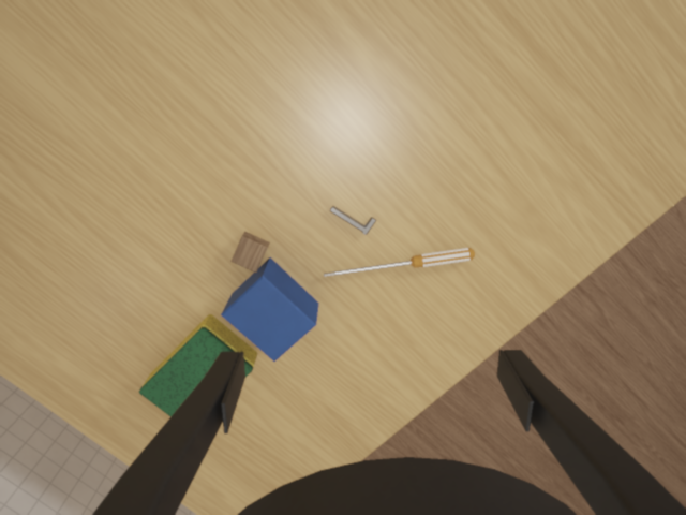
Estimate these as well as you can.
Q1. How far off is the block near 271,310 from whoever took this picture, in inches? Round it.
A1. That's 17 in.

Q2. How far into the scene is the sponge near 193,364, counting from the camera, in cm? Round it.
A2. Depth: 46 cm.

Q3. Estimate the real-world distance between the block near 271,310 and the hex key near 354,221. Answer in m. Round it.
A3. Just about 0.10 m.

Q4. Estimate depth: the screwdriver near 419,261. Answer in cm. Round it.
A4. About 45 cm from the camera.

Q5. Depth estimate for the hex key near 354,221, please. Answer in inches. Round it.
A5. I'd estimate 17 in.

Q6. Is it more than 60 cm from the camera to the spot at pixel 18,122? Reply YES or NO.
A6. NO

